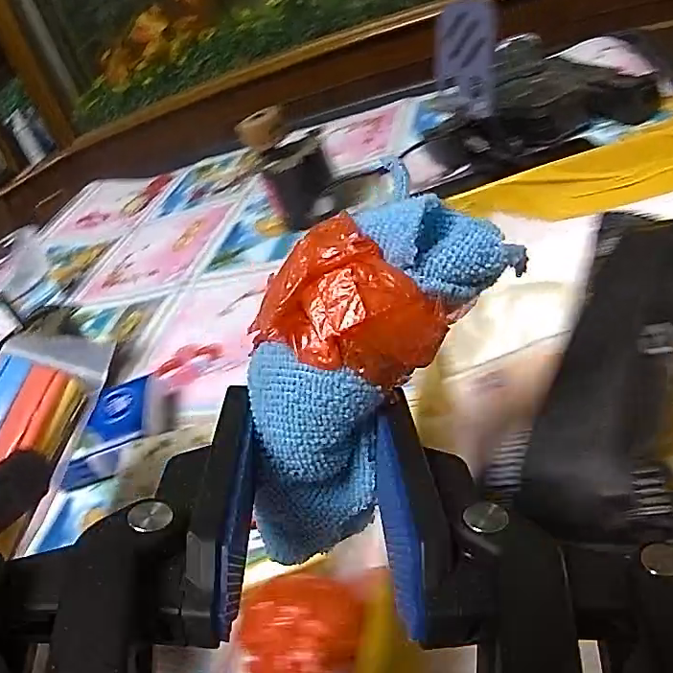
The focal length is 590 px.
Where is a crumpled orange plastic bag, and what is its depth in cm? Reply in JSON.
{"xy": [350, 316], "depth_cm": 10.8}
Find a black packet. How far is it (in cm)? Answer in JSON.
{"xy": [635, 384], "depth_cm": 12.6}
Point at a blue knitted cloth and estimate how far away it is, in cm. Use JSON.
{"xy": [317, 450], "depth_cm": 10.7}
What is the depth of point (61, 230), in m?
0.711
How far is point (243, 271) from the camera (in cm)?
43.8
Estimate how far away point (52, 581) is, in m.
0.068
